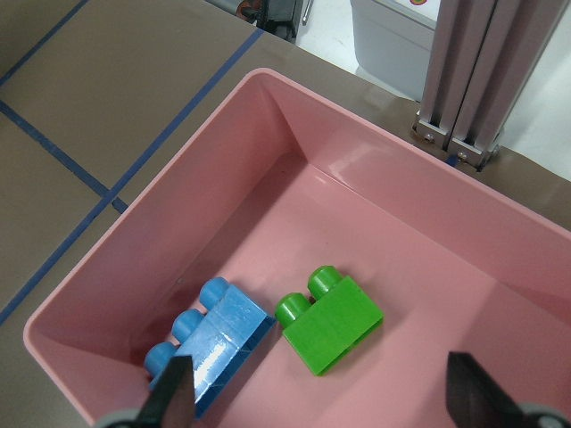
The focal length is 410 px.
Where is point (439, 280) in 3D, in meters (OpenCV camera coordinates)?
(0.118, 0.052, 0.322)

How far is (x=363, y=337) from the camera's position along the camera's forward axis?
0.987ft

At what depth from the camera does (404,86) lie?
1.524ft

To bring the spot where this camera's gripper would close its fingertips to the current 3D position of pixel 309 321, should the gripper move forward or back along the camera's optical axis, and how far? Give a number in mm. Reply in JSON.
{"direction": "forward", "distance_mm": 136}

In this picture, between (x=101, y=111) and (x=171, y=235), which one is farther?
(x=101, y=111)

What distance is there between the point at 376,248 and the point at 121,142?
0.282 m

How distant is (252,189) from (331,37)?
0.836ft

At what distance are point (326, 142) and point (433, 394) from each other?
0.659 feet

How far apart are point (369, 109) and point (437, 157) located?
3.12 inches

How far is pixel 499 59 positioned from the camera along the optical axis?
24.7 centimetres

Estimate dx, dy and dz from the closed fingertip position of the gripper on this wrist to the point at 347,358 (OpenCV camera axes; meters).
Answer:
(0.034, 0.052, 0.154)

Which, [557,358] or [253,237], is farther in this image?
[253,237]

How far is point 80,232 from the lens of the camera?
1.322ft

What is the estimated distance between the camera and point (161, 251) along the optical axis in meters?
0.333

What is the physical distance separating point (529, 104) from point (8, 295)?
56.1cm

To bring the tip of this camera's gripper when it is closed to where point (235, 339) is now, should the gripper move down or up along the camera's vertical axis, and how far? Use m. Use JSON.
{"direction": "down", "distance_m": 0.034}

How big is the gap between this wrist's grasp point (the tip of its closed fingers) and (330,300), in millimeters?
140

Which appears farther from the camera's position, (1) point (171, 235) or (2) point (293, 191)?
(2) point (293, 191)

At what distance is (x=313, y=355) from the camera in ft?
0.941

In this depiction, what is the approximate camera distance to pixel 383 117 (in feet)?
1.263

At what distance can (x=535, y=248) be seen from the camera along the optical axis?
9.63 inches

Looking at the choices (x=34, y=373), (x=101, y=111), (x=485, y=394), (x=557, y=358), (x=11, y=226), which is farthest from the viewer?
(x=101, y=111)

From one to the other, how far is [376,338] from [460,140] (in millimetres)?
171

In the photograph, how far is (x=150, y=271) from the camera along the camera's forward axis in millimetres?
334

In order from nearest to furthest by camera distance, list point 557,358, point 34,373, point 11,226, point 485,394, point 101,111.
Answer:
1. point 485,394
2. point 557,358
3. point 34,373
4. point 11,226
5. point 101,111

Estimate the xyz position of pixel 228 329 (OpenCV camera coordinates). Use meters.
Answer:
(-0.043, 0.085, 0.307)

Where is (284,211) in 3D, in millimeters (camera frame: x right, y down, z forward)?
(-3, -2, 368)
